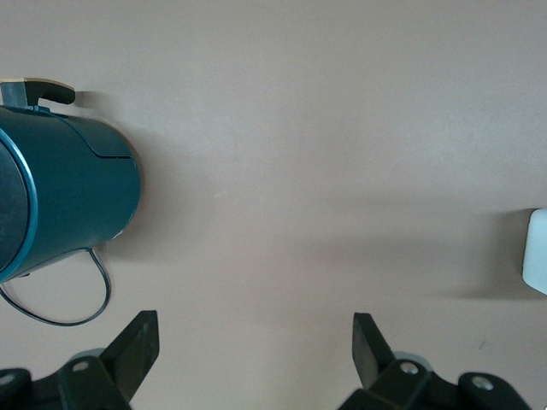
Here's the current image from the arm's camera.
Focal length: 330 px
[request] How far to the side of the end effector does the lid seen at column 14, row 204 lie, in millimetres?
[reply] left 268 millimetres
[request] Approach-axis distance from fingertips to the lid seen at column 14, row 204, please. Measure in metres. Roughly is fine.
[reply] 0.19 metres
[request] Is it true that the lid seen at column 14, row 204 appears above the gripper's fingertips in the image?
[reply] yes
